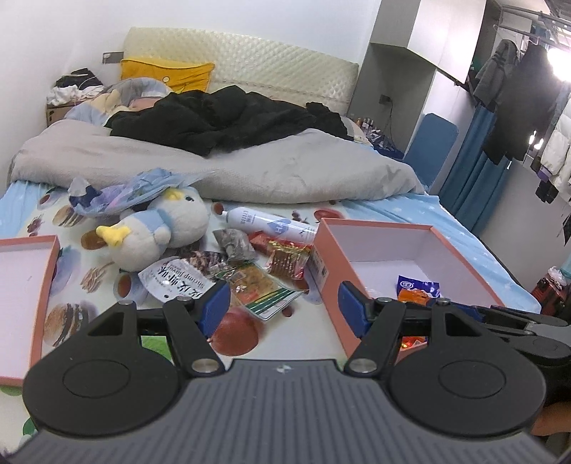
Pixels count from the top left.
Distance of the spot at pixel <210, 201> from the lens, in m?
0.681 metres.
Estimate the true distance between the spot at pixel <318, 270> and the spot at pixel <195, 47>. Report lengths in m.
1.771 metres.
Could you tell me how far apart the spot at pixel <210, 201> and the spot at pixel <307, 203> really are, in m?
0.286 metres.
